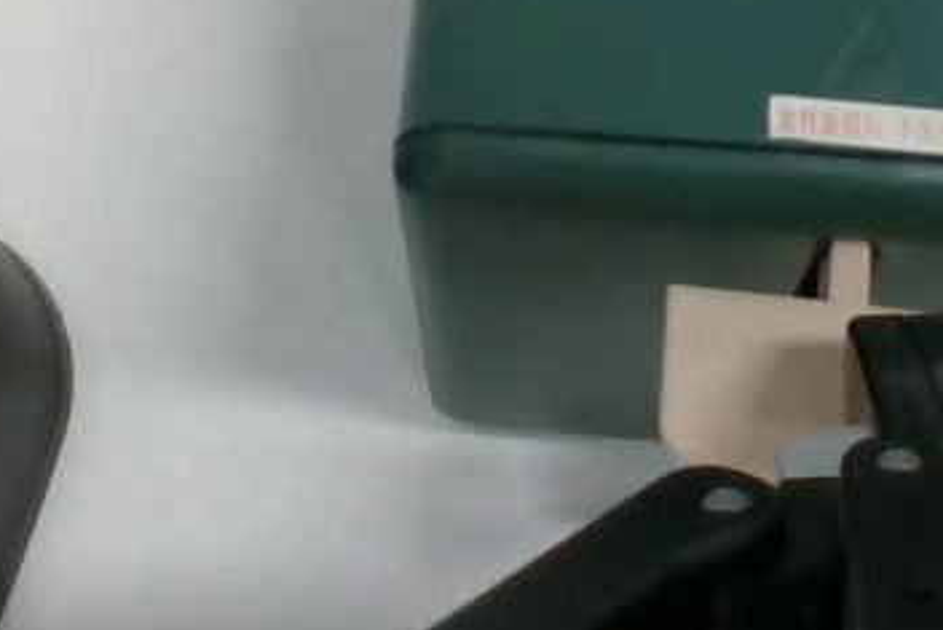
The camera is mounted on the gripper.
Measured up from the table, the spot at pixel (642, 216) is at 15.1 centimeters.
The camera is 35.5 centimeters above the table.
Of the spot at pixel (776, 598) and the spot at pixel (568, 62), the spot at pixel (568, 62) is lower.
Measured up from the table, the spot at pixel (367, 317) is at 0.0 centimeters.
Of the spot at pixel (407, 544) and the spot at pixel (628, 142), the spot at pixel (628, 142) is higher.
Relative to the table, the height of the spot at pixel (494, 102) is 15.9 centimeters.
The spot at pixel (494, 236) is 13.9 centimeters above the table.
